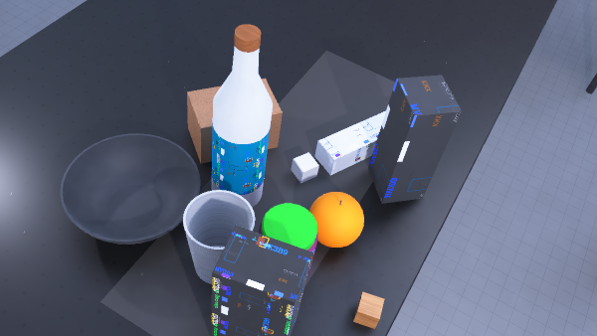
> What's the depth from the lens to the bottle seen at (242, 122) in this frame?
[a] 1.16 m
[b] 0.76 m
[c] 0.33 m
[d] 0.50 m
b
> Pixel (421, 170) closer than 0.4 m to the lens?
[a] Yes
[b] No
b
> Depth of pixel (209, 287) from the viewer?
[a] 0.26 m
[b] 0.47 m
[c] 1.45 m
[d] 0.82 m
d
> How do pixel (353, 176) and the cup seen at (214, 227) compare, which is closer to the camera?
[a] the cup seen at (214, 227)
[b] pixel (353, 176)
a
